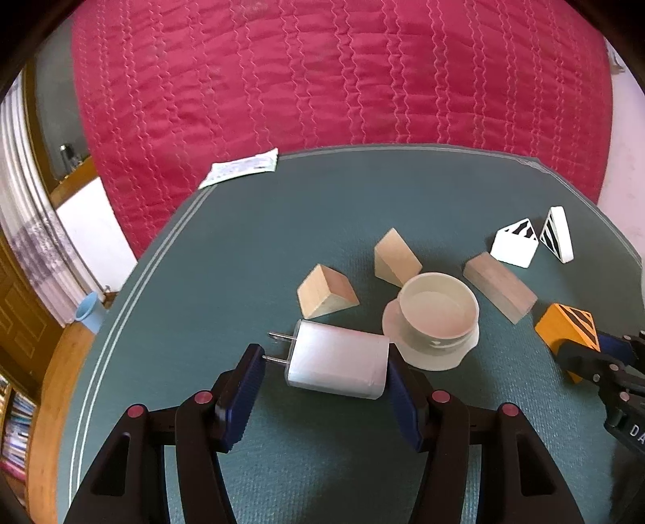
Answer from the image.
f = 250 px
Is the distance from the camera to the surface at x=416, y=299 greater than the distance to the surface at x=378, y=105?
no
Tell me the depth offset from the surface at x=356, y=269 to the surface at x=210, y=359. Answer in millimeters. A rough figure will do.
-43
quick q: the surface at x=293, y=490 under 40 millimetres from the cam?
no
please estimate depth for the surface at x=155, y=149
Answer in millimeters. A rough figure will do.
444
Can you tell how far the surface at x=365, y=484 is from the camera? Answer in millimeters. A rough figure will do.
93
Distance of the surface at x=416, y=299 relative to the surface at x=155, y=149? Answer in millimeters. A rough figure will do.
661
